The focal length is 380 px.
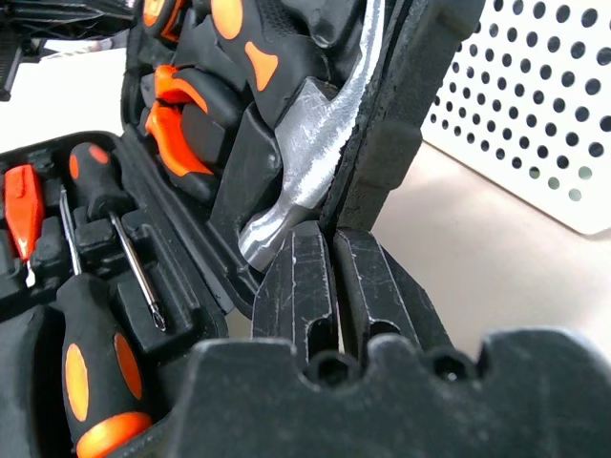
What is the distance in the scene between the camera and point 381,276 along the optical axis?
0.238ft

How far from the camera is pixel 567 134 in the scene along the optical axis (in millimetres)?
209

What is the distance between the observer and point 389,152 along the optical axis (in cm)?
9.2

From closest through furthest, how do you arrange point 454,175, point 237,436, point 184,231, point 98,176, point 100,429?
point 237,436 → point 100,429 → point 184,231 → point 98,176 → point 454,175

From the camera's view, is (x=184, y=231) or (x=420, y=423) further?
(x=184, y=231)

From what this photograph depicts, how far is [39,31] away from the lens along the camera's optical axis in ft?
0.74

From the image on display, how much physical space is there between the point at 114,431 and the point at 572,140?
258 mm

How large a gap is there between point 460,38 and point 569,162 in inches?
6.92

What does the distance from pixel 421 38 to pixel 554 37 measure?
17.8 cm

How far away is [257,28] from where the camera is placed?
13.0cm

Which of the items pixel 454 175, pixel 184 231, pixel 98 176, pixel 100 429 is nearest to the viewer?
pixel 100 429

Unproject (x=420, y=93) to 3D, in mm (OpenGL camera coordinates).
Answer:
(28, 30, -86)

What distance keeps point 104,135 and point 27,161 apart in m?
0.05

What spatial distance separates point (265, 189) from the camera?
127 millimetres

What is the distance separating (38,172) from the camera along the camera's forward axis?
0.24 meters

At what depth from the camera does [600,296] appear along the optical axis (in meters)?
0.20

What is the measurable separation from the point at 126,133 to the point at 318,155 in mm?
183

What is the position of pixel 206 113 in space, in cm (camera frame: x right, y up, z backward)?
(-4.0, 4.8, -16.2)

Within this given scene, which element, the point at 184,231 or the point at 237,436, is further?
the point at 184,231

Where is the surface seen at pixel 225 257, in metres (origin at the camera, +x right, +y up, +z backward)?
(-0.029, -0.013, -0.145)

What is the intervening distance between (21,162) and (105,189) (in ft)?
0.28

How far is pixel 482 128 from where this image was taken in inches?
10.16

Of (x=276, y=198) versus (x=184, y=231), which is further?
(x=184, y=231)
